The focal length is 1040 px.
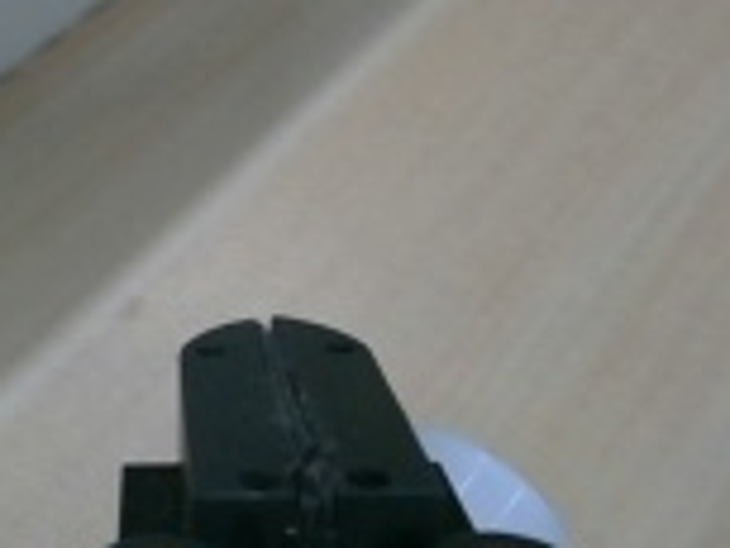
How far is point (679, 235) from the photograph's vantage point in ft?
0.57

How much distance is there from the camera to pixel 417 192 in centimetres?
16.8

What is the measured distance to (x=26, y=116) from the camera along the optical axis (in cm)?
16.0

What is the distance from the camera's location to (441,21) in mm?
191

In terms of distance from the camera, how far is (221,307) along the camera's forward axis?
14.9 cm

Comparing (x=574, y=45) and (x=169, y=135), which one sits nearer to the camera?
(x=169, y=135)

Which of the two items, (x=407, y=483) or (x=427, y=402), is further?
(x=427, y=402)

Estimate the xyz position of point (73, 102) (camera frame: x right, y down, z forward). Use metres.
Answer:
(-0.047, -0.028, 0.163)

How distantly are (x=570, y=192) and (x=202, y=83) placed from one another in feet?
0.20

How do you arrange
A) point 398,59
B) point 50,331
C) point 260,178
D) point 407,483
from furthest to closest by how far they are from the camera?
point 398,59
point 260,178
point 50,331
point 407,483

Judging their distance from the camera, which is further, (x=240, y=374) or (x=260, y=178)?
(x=260, y=178)

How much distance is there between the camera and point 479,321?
157 millimetres

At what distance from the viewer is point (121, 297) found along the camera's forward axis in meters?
0.15

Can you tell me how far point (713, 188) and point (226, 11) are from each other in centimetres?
8.6

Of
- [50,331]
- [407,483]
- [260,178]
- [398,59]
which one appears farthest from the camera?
[398,59]

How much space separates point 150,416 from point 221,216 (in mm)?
36

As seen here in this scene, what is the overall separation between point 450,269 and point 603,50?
59mm

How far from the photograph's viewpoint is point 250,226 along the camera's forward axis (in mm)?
158

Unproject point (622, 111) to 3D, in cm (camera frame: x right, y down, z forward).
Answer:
(4.2, -2.7, 18.7)

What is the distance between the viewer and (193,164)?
0.16 metres

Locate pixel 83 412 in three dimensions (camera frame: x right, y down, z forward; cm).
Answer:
(-3.8, 1.9, 13.5)

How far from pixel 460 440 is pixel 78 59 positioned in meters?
0.09
